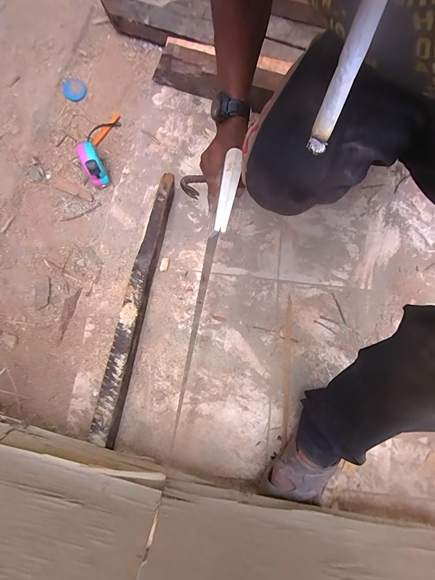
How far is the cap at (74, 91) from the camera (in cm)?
68.6
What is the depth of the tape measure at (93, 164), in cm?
61.3
